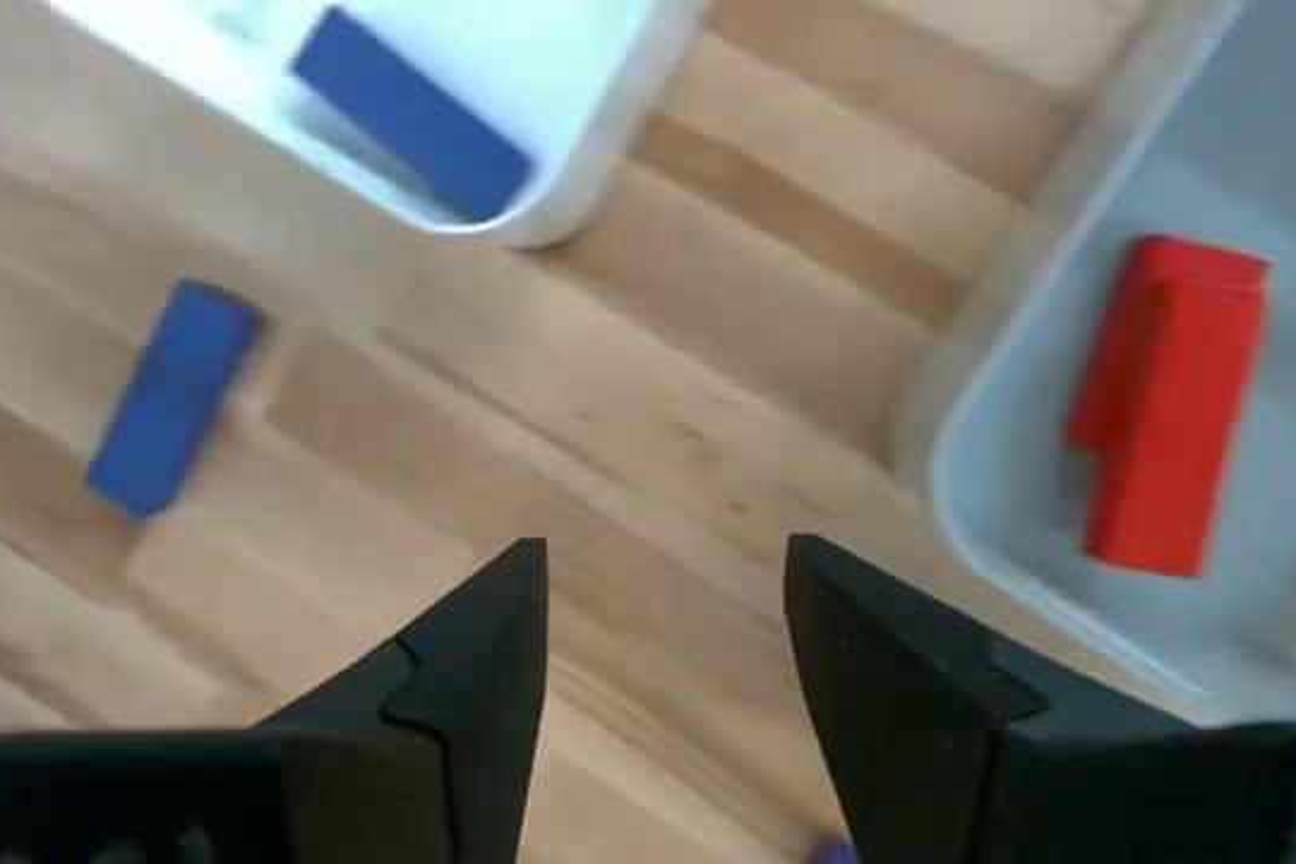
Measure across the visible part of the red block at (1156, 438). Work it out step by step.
Physical span: about 7.5 cm
Endpoints: (1124, 565), (1197, 281)
Span in pixels = sqrt((1197 - 1124)^2 + (565 - 281)^2) = 293 px
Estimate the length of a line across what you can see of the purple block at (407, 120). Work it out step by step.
Physical span: about 2.3 cm
Endpoints: (386, 147), (435, 85)
Span in pixels = sqrt((435 - 386)^2 + (147 - 85)^2) = 79 px
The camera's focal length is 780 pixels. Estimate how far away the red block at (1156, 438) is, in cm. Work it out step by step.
Depth = focal length * physical span / span in pixels = 780 * 7.5 / 293 = 20.0 cm
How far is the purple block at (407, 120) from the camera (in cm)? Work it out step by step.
Depth = focal length * physical span / span in pixels = 780 * 2.3 / 79 = 22.7 cm
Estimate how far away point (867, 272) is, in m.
0.24
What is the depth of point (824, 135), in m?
0.23
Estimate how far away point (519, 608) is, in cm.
8.3
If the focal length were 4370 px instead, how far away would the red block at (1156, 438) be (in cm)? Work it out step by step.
Depth = focal length * physical span / span in pixels = 4370 * 7.5 / 293 = 111.9 cm
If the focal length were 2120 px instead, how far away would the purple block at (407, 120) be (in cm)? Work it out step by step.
Depth = focal length * physical span / span in pixels = 2120 * 2.3 / 79 = 61.7 cm
